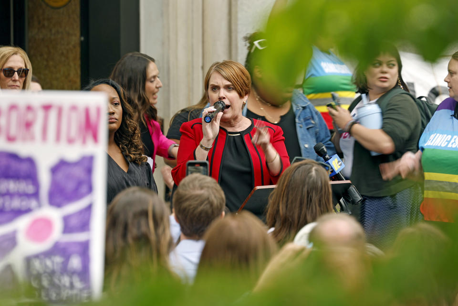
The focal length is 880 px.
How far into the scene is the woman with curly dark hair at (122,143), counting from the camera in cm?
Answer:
~360 centimetres
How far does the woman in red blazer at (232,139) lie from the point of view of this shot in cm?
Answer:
~360 centimetres
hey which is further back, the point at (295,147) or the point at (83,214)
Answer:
The point at (295,147)
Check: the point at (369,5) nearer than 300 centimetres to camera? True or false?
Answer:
True
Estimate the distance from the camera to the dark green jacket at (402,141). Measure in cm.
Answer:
~351 centimetres
